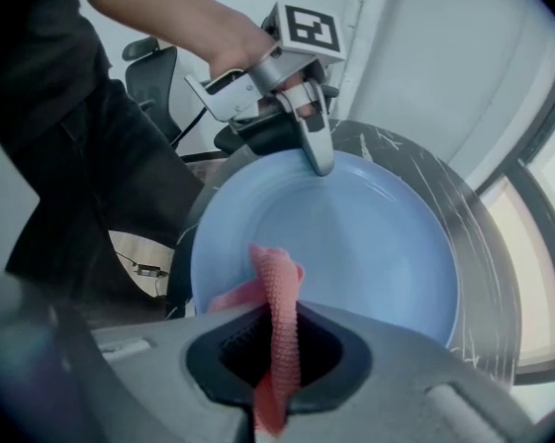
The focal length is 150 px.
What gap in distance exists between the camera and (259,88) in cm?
10.8

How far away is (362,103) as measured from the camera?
2.255 feet

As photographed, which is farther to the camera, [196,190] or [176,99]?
[176,99]

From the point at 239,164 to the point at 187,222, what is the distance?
0.11m

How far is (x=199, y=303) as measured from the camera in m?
0.10

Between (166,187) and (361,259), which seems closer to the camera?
(361,259)

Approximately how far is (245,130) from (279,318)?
0.20 meters

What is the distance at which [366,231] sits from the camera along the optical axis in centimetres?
15.0

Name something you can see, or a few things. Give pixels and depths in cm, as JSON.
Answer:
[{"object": "cloth", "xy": [275, 316], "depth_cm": 8.0}]

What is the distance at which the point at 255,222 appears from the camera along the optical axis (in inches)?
5.83

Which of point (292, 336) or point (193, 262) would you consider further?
point (193, 262)

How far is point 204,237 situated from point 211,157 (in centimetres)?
132.1

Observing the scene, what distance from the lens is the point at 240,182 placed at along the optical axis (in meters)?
0.14

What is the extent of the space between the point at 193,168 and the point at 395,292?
1464 millimetres

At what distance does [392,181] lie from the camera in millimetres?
165

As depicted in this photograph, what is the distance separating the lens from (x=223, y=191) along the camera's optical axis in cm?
13.0

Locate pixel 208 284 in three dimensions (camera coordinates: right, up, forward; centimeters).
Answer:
(-5.6, -5.0, 11.0)

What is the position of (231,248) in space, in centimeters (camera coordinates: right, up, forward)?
(-4.0, -2.4, 12.8)
